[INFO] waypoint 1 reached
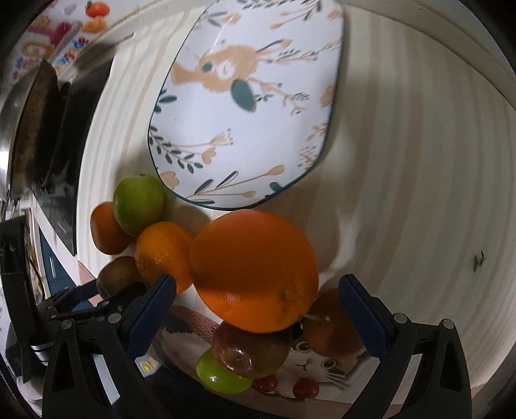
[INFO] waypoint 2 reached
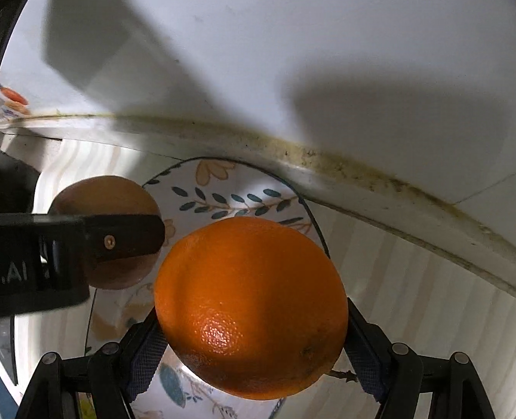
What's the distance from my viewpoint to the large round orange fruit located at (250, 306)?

2.7 inches

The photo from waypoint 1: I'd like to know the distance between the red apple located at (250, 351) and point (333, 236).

4.0 inches

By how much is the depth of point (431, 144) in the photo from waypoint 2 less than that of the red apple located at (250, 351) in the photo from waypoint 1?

1.4 inches

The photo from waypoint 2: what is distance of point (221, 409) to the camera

5.1 inches

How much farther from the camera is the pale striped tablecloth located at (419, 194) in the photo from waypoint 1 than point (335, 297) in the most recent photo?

1.4 inches

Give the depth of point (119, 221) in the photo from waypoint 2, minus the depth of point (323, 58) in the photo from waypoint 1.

-1.1 inches

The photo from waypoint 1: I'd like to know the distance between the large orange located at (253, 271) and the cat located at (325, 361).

5.5 inches

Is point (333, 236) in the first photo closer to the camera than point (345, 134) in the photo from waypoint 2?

No

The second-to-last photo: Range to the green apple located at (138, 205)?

5.7 inches

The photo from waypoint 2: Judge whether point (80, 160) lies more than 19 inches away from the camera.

No

